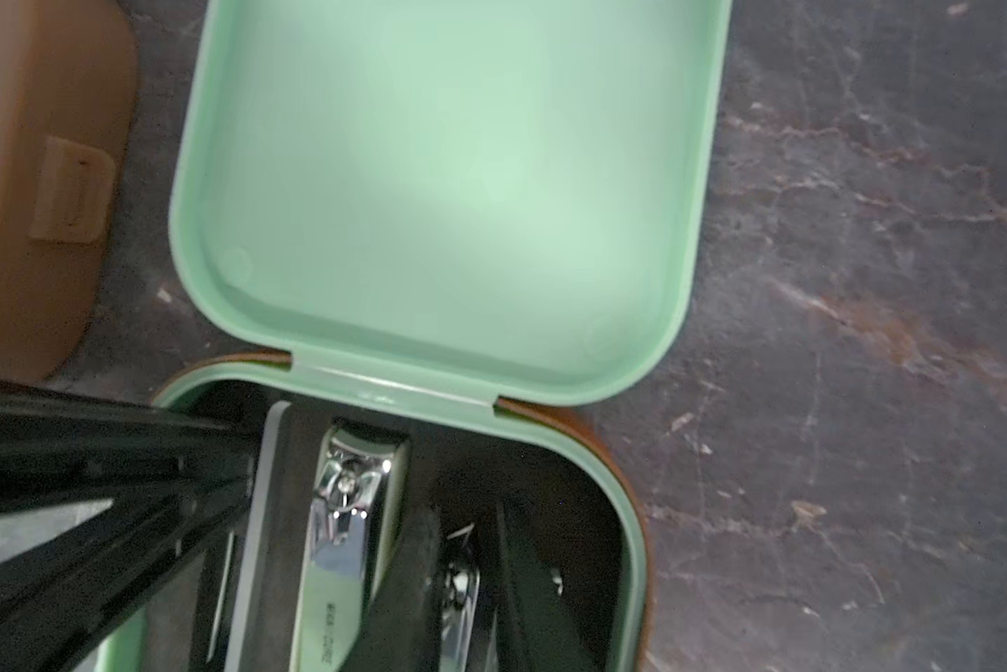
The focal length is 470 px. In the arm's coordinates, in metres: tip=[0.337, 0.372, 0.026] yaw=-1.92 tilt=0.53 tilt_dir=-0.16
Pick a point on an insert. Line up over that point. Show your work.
Insert: pixel (537, 469)
Spot straight below the gripper: (479, 517)
Gap right in the image: about 0.012 m
Gap up in the image: about 0.010 m
Image right, in the arm's axes = (cos(yaw), sin(yaw)) = (cos(-1.92), sin(-1.92)) = (-0.342, -0.940)
Image up, in the arm's axes = (-sin(yaw), cos(yaw)) = (0.940, -0.342)
Move = gap right * image right + gap up * image up = 0.012 * (-0.342, -0.940) + 0.010 * (0.940, -0.342) = (0.005, -0.015) m
Target = tip + move = (0.337, 0.372) + (0.005, -0.015) = (0.342, 0.357) m
Length of the move = sqrt(0.005^2 + (-0.015)^2) = 0.016 m
Lined up already (within 0.02 m)? 0.016 < 0.02, so yes
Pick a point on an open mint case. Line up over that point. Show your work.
Open mint case: pixel (449, 118)
Spot straight below the gripper: (479, 517)
Gap right in the image: about -0.007 m
Gap up in the image: about 0.084 m
Image right, in the arm's axes = (cos(yaw), sin(yaw)) = (cos(-1.92), sin(-1.92)) = (-0.342, -0.940)
Image up, in the arm's axes = (-sin(yaw), cos(yaw)) = (0.940, -0.342)
Move = gap right * image right + gap up * image up = -0.007 * (-0.342, -0.940) + 0.084 * (0.940, -0.342) = (0.081, -0.022) m
Target = tip + move = (0.337, 0.372) + (0.081, -0.022) = (0.418, 0.350) m
Length of the move = sqrt(0.081^2 + (-0.022)^2) = 0.084 m
Lined up already (within 0.02 m)? 0.084 >= 0.02, so no
